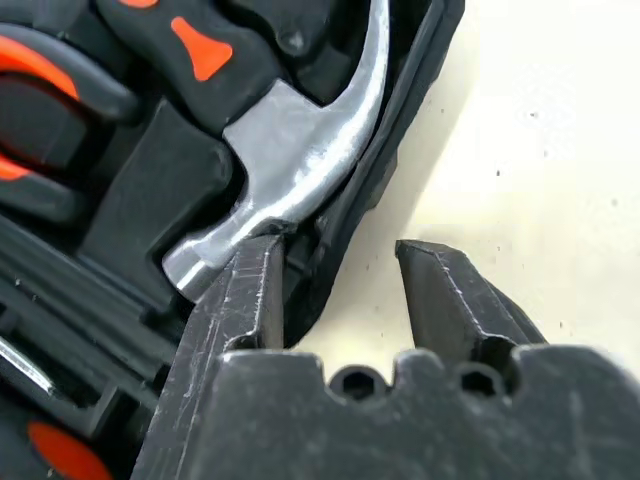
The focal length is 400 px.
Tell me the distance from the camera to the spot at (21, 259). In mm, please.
Looks like 114 millimeters.
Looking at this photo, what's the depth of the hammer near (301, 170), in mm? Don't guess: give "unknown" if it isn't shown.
The depth is 107 millimeters.
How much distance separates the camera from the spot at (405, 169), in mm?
The depth is 112 millimeters.
